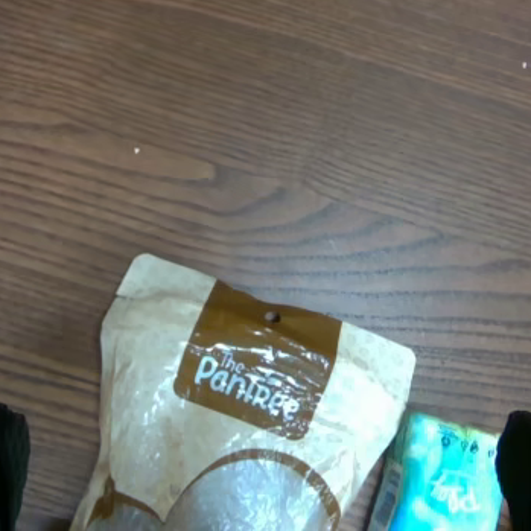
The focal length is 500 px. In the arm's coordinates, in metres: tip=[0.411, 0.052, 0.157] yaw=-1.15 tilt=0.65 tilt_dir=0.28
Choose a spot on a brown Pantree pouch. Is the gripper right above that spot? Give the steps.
Brown Pantree pouch: pixel (254, 391)
Where the gripper would land: (226, 384)
Gap right in the picture ≈ 0.014 m
Gap up in the picture ≈ -0.004 m
Picture right, in the arm's axes = (cos(yaw), sin(yaw)) = (cos(-1.15), sin(-1.15)) = (0.408, -0.913)
Picture up, in the arm's axes = (-sin(yaw), cos(yaw)) = (0.913, 0.408)
Move = gap right × picture right + gap up × picture up = 0.014 × (0.408, -0.913) + (-0.004) × (0.913, 0.408) = (0.002, -0.014) m
New position = tip + move = (0.411, 0.052) + (0.002, -0.014) = (0.413, 0.038) m
Length of the move = √(0.002² + (-0.014)²) = 0.014 m
Lined up (within 0.02 m)? 0.014 < 0.02, so yes
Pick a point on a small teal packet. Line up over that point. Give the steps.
Small teal packet: pixel (441, 495)
Where the gripper would land: (226, 384)
Gap right in the picture ≈ 0.102 m
Gap up in the picture ≈ -0.051 m
Picture right, in the arm's axes = (cos(yaw), sin(yaw)) = (cos(-1.15), sin(-1.15)) = (0.408, -0.913)
Picture up, in the arm's axes = (-sin(yaw), cos(yaw)) = (0.913, 0.408)
Move = gap right × picture right + gap up × picture up = 0.102 × (0.408, -0.913) + (-0.051) × (0.913, 0.408) = (-0.005, -0.114) m
New position = tip + move = (0.411, 0.052) + (-0.005, -0.114) = (0.406, -0.062) m
Length of the move = √((-0.005)² + (-0.114)²) = 0.114 m
Lined up before moving (within 0.02 m)? 0.114 ≥ 0.02, so no
